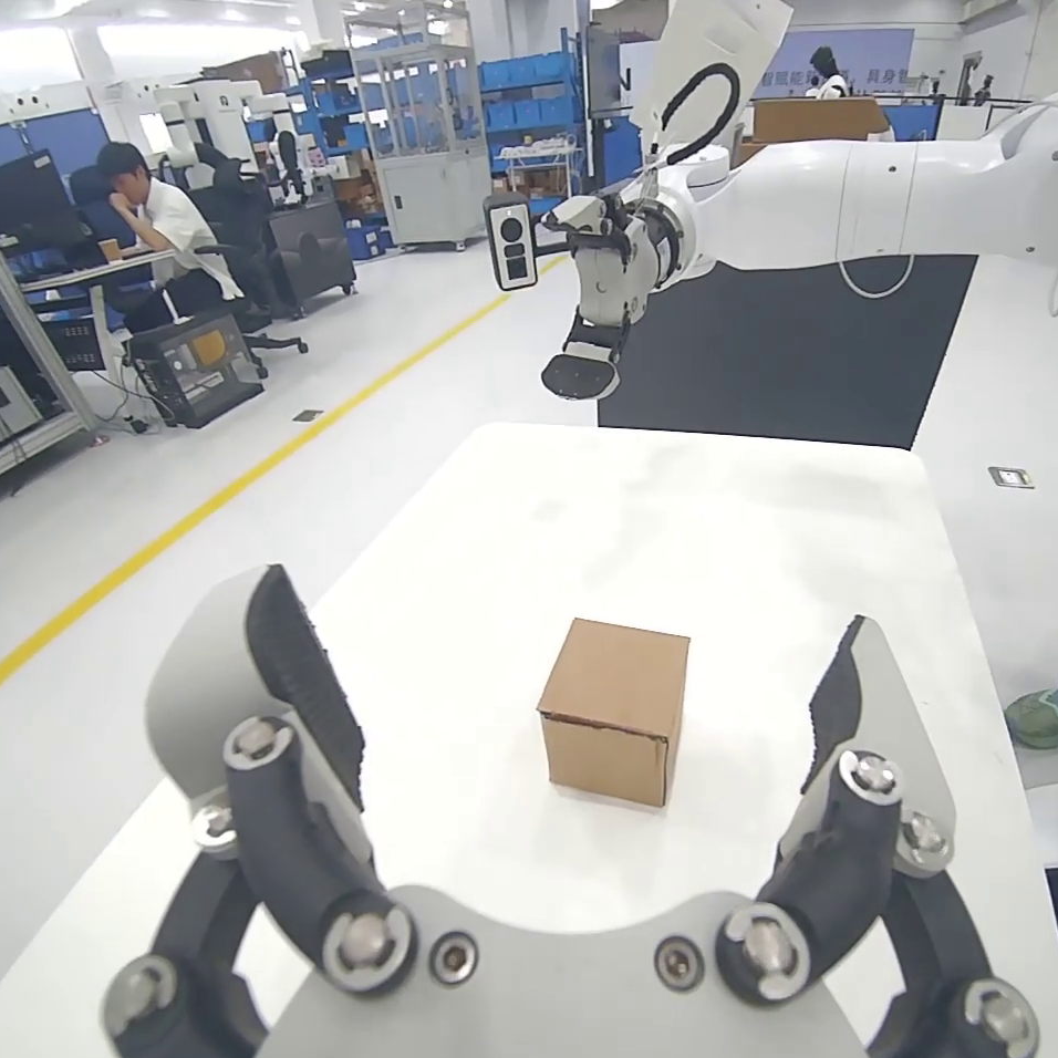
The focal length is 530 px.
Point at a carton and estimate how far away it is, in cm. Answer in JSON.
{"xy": [614, 706], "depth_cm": 31.4}
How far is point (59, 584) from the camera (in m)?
1.707
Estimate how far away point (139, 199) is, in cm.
243.0
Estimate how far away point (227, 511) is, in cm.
195.8
